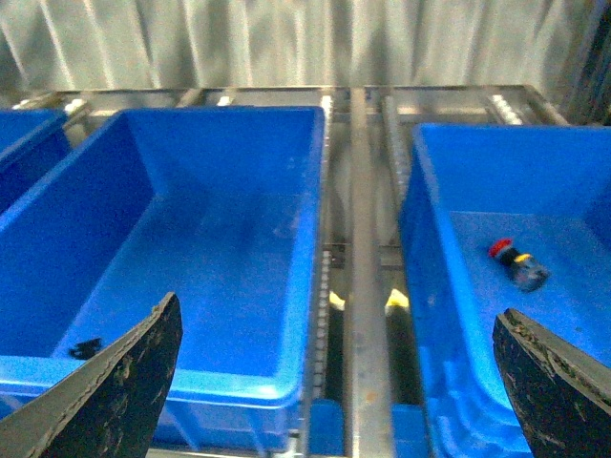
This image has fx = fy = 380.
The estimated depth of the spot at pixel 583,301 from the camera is 20.6 inches.
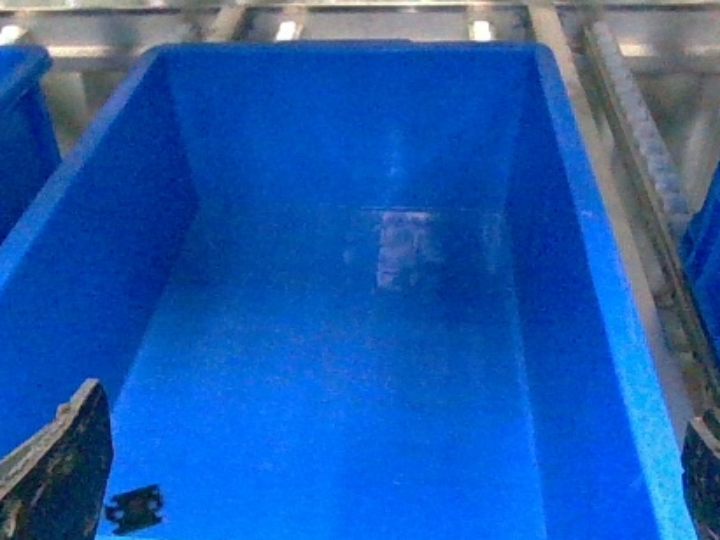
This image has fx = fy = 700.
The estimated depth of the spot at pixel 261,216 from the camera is 28.7 inches.
